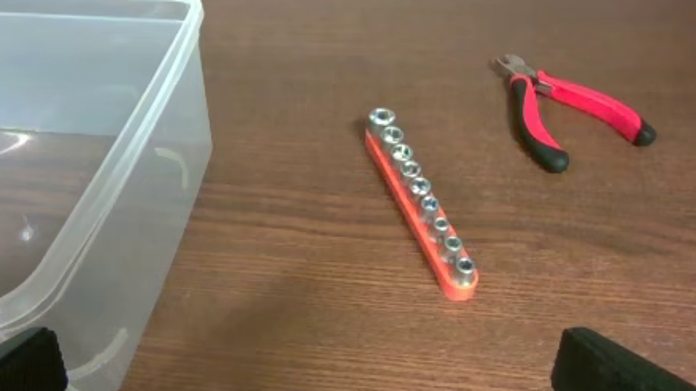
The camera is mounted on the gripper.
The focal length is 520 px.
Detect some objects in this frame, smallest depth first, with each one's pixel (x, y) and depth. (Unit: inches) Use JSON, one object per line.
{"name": "red socket set", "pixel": [445, 253], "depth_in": 9.9}
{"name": "red pliers", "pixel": [526, 81], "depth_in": 13.4}

